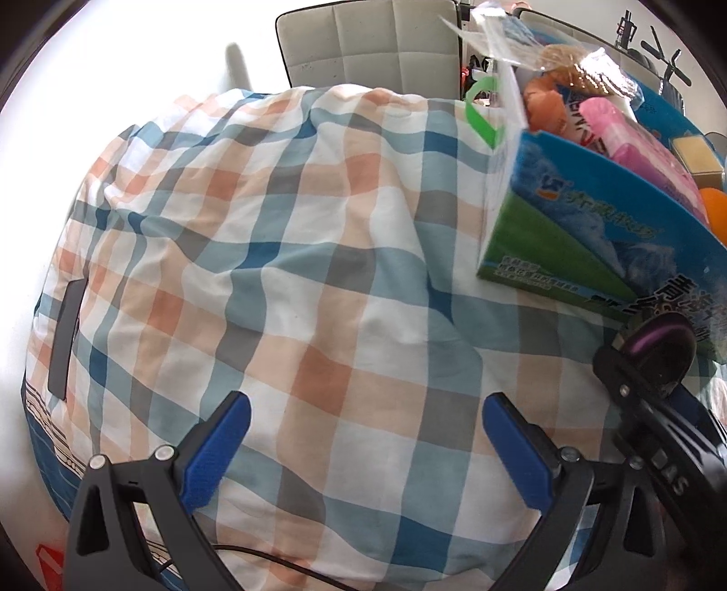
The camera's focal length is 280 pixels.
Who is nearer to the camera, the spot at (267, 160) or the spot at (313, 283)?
The spot at (313, 283)
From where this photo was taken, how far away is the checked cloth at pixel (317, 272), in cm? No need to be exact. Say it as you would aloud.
Seventeen centimetres
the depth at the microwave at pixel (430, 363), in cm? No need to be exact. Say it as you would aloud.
No microwave visible
